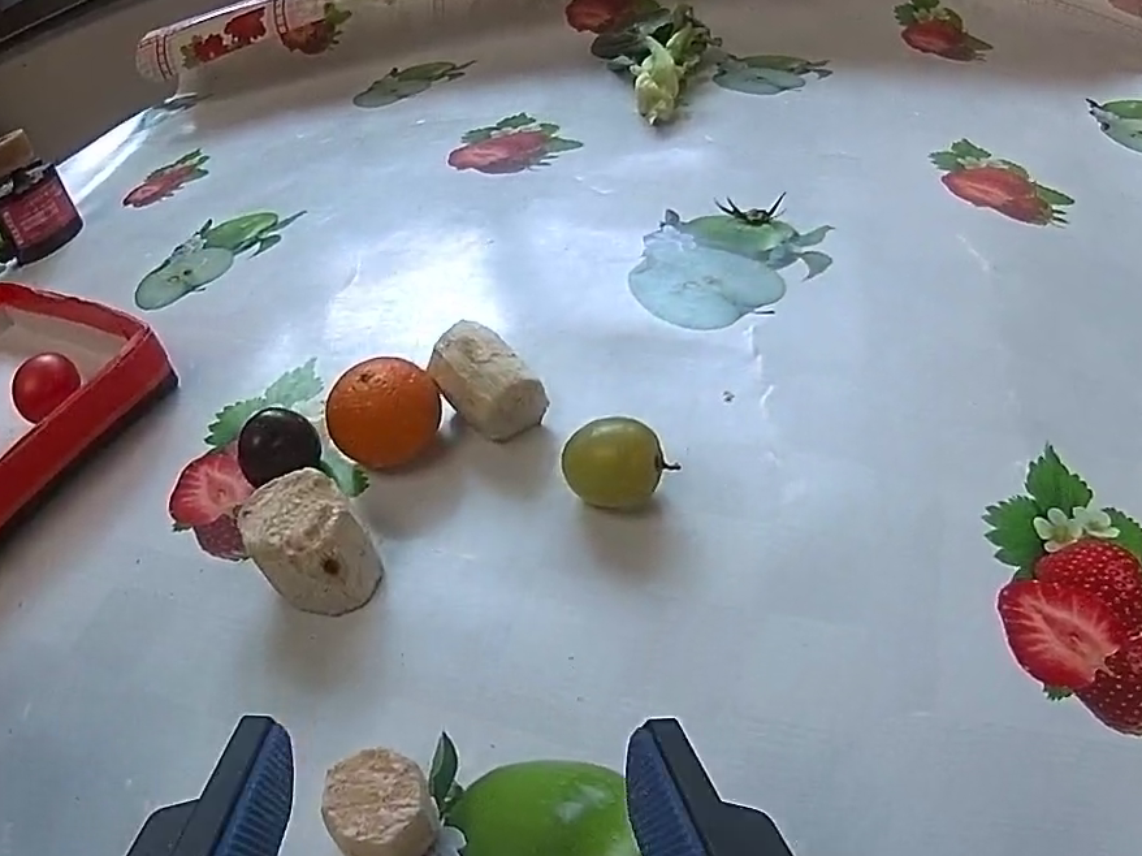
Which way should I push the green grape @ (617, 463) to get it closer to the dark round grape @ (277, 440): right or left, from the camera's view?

left

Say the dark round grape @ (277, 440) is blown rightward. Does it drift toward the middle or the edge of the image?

the middle

